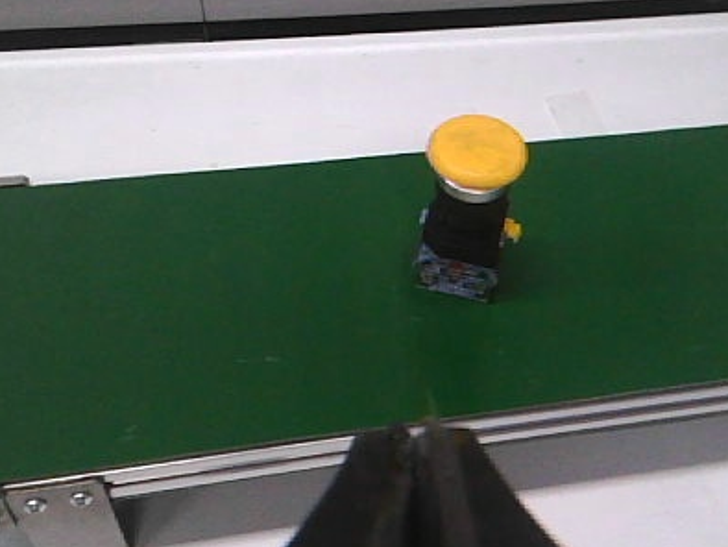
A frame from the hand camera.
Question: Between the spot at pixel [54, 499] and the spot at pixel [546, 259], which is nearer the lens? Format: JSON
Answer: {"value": "spot at pixel [54, 499]"}

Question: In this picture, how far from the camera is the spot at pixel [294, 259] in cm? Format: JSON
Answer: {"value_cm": 39.2}

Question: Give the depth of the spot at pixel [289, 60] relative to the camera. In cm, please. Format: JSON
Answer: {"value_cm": 58.9}

